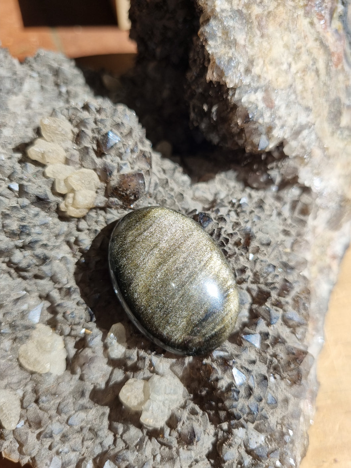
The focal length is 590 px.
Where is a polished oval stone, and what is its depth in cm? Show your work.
Position in the image: (173, 281)
Opposite edges: (129, 213), (215, 346)
Size in the image = sqrt((215 - 129)^2 + (346 - 213)^2) = 158 px
True size: about 3.9 cm
Distance from the camera = focal length * true size / size in the image = 590 * 3.9 / 158 = 14.6 cm
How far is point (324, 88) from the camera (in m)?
0.175
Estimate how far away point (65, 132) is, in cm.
15.9
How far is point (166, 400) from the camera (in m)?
0.150
